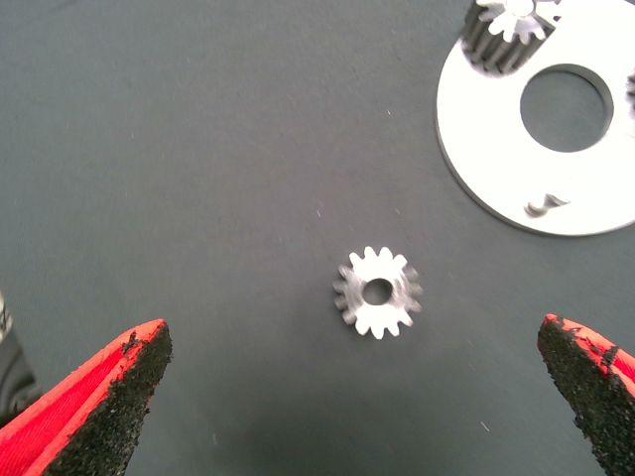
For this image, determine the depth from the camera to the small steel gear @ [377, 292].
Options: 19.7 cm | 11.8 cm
19.7 cm
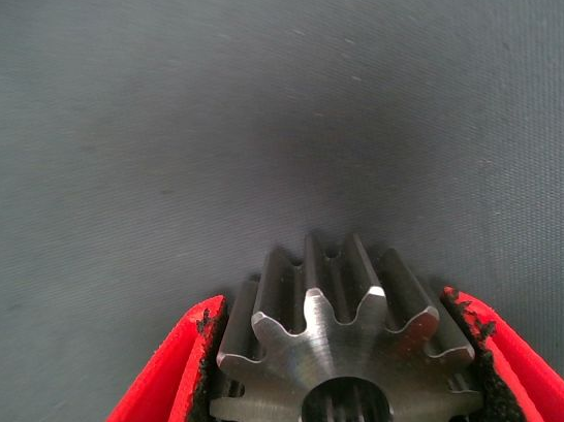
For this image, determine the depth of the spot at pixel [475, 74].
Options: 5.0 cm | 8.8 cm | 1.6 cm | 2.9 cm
8.8 cm
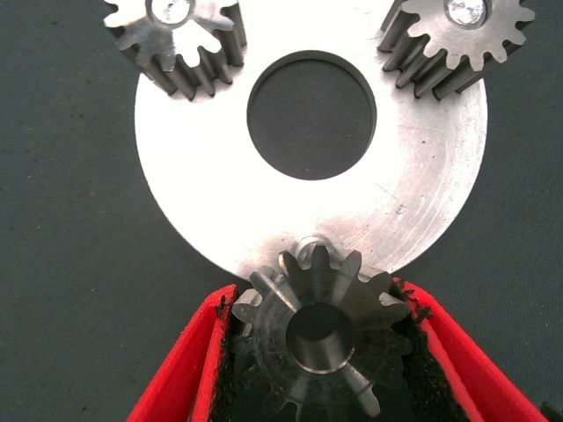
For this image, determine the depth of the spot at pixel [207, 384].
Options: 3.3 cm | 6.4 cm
6.4 cm
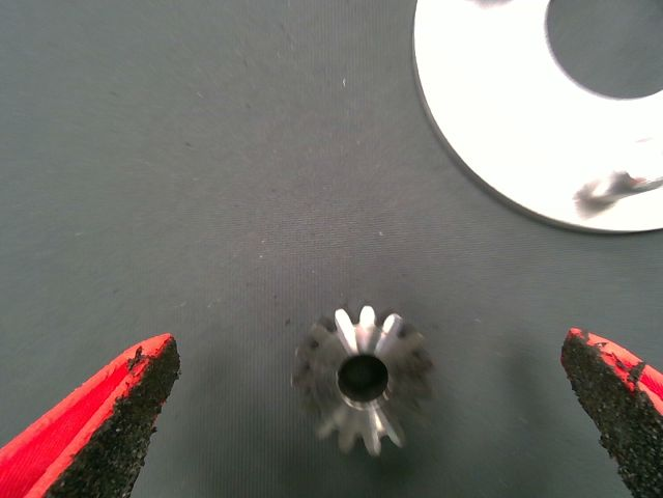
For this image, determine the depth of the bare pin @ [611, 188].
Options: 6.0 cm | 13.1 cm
13.1 cm
